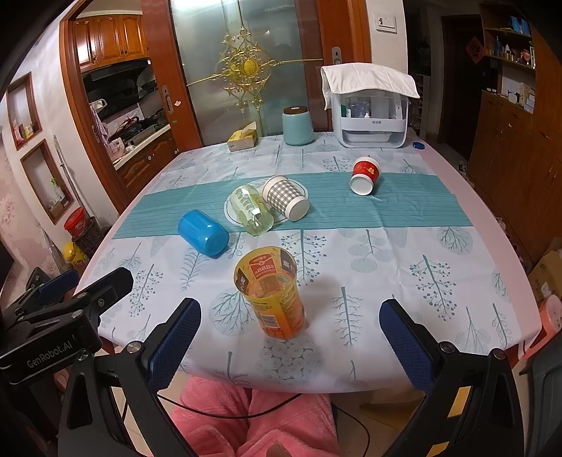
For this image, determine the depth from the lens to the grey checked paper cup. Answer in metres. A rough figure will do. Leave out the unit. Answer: 0.51
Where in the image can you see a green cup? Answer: (251, 210)
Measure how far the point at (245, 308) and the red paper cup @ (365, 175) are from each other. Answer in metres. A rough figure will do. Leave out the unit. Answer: 0.46
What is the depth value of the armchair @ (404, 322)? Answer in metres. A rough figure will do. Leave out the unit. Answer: Not in view
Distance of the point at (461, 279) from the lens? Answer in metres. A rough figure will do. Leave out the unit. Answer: 0.36
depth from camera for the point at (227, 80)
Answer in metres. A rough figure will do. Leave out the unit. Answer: 0.88
